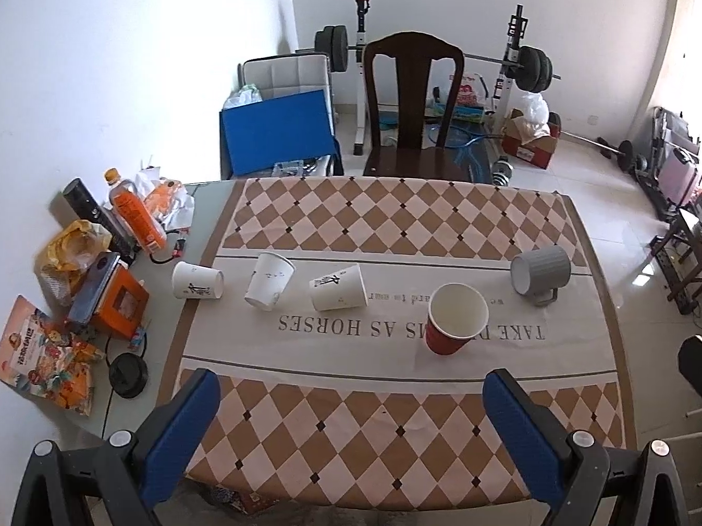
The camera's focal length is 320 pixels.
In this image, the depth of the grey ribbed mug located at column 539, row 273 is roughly 51 centimeters.
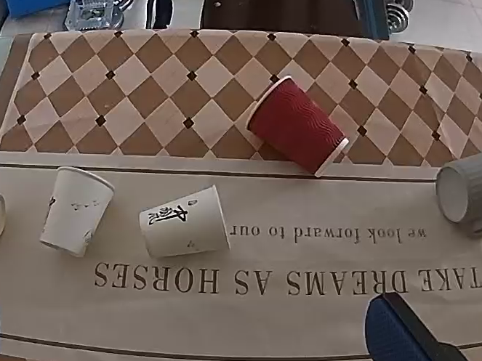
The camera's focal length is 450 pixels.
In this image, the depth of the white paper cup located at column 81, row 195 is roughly 49 centimeters.
